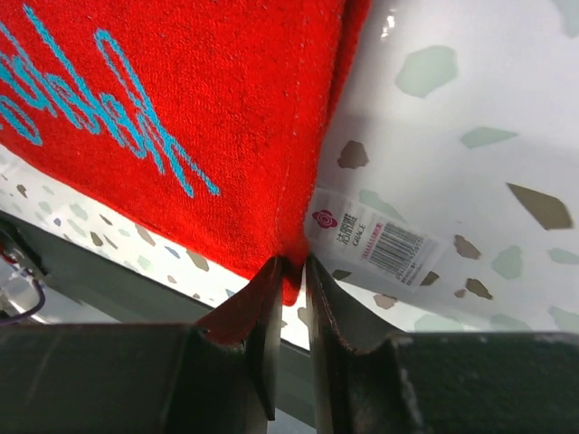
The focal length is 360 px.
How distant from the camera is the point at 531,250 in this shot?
0.10 m

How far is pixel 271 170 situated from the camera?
0.12 meters

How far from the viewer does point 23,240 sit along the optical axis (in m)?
0.35

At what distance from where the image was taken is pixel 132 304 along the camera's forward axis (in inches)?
12.36

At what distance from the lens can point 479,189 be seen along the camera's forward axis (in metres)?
0.09

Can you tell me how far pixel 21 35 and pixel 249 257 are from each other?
12.6 centimetres

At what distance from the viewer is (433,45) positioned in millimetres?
77

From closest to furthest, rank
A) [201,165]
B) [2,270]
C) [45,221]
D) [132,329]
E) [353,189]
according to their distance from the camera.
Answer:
1. [132,329]
2. [353,189]
3. [201,165]
4. [45,221]
5. [2,270]

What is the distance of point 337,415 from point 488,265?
70mm

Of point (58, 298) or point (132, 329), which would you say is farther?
point (58, 298)

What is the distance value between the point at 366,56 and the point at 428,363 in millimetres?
76

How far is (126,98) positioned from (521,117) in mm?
128

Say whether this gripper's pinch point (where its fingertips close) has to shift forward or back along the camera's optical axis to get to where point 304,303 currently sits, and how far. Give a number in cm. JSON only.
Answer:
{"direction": "forward", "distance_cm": 2.5}

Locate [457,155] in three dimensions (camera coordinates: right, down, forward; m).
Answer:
(0.041, -0.017, 0.091)

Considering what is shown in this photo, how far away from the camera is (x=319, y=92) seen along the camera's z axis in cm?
9.3

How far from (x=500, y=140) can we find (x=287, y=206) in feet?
0.22

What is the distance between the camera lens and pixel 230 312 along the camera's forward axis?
0.285 feet

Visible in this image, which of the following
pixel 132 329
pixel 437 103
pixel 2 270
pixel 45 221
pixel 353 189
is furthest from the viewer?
pixel 2 270

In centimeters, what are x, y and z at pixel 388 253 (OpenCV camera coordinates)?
(3.2, 1.1, 12.5)

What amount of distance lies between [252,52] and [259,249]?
80mm

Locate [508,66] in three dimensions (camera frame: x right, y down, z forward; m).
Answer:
(0.044, -0.032, 0.073)

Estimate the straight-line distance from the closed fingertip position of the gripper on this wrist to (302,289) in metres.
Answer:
0.02

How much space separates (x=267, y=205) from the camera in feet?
0.44

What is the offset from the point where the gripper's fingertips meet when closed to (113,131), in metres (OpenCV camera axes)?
(-0.077, -0.057, 0.002)

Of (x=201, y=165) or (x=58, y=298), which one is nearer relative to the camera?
(x=201, y=165)

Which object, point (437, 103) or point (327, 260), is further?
point (327, 260)

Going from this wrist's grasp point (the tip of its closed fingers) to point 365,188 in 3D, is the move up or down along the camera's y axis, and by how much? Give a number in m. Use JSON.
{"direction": "up", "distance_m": 0.029}
